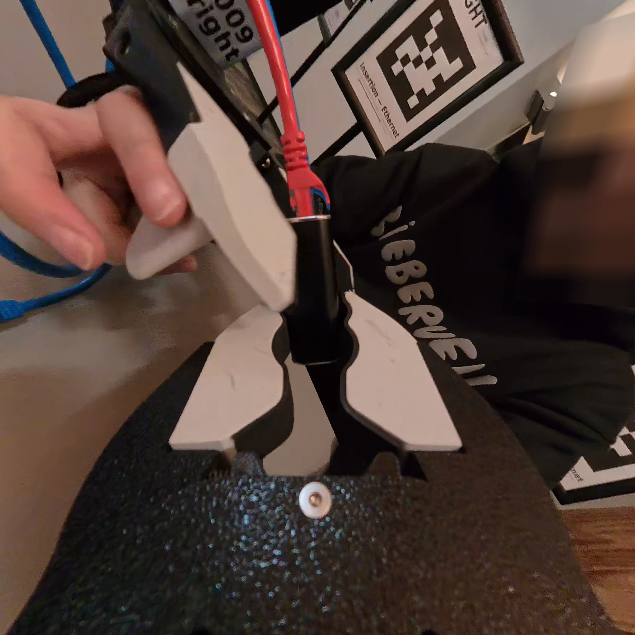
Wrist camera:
i need the depth for the framed card at pixel <429, 65>
(in cm)

The z-distance from the camera to the framed card at pixel <429, 65> is 56.7 centimetres.

Next: the switch at pixel <314, 292> or the black printed sweatshirt at pixel <446, 275>, which is closer to the camera?

In this photo, of the switch at pixel <314, 292> and the black printed sweatshirt at pixel <446, 275>, the one closer to the camera is the switch.

Estimate how far from the lens the spot at <597, 422> is. (in cm)

The spot at <597, 422> is at a depth of 28.5 centimetres.

Is it the spot at <71, 429> or the spot at <310, 451> that's farther from the camera?

Ranking the spot at <71, 429> and the spot at <310, 451> by depth, the farther comes out as the spot at <310, 451>.

What's the distance to the spot at <197, 627> from the camera position? (in cm)

The camera is separated from the spot at <197, 627> by 3.6 centimetres.

